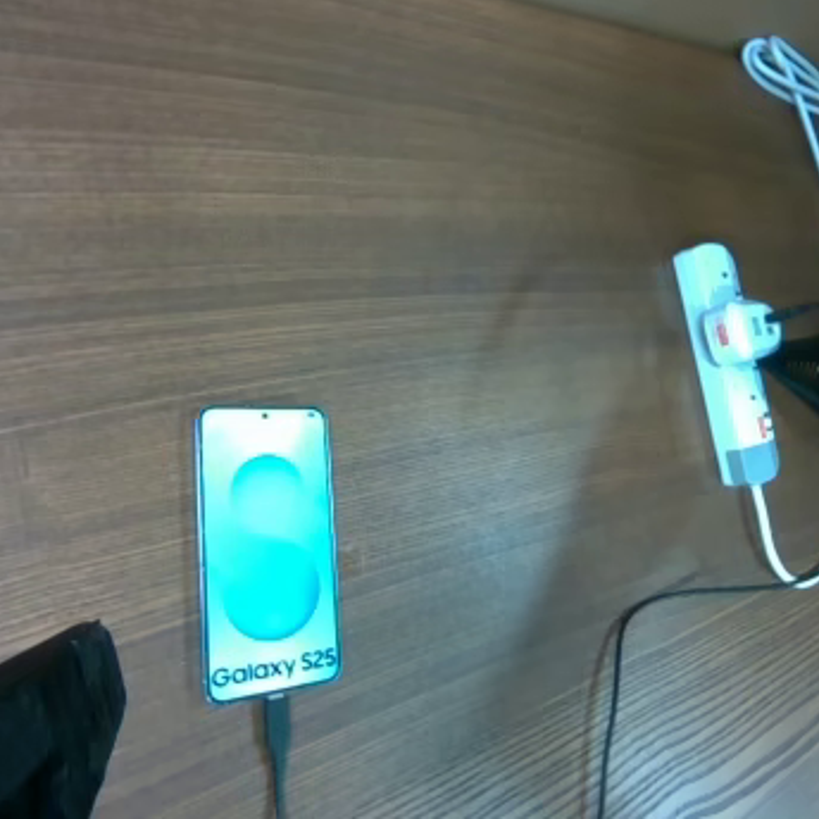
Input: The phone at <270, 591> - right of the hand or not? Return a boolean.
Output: false
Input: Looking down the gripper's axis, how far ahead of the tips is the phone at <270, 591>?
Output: 9.3in in the pointing direction.
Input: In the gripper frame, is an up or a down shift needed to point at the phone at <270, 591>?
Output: Shift down.
